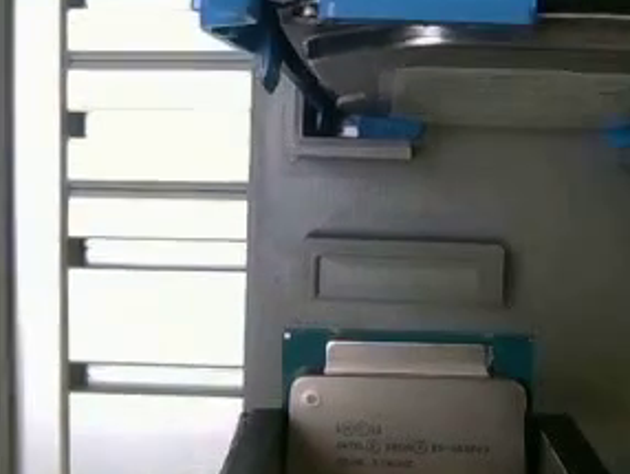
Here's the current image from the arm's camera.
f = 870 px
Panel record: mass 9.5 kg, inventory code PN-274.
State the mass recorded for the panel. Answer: The panel's recorded mass is 9.5 kg.
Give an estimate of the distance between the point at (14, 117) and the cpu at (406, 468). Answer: 19.0 centimeters
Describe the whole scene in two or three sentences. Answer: A computer processor with a metal lid and a green circuit board edge sits between dark gripper fingers at the bottom of the view. Behind it is a grey panel, with blue and metallic parts at the top. On the left, grey bars cross a very bright white background.
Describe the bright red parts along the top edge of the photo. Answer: The brightly coloured parts along the top edge are blue, not red.
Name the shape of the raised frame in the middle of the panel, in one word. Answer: Rectangular
